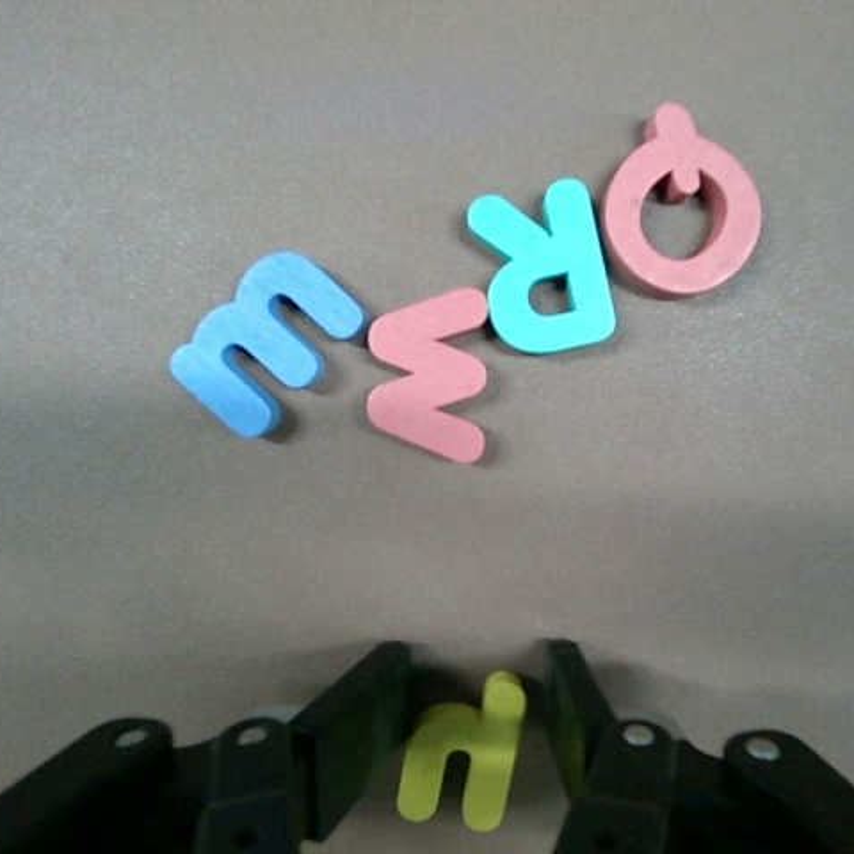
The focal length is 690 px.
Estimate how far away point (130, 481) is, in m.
0.146
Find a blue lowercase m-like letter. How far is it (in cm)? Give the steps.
Location: (251, 324)
Opposite edges: (207, 408), (328, 274)
Span in the image = √((328 - 207)² + (408 - 274)²) = 181 px
Physical span ≈ 3.7 cm
Distance = focal length · physical span / span in the image = 690 · 3.7 / 181 = 14.1 cm
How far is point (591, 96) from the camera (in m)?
0.148
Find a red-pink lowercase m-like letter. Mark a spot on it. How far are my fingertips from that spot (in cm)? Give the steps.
Where the fingertips would meet: pixel (476, 695), depth ≈ 16.4 cm
Red-pink lowercase m-like letter: pixel (404, 337), depth ≈ 14.0 cm
Ahead = object depth - fingertip depth = 14.0 - 16.4 = -2.4 cm
Right of the fingertips ≈ -1.3 cm
Down from the fingertips ≈ -8.2 cm
Distance = √(ahead² + right² + down²) = √((-2.4)² + (-1.3)² + (-8.2)²) = 8.6 cm
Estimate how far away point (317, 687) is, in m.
0.151
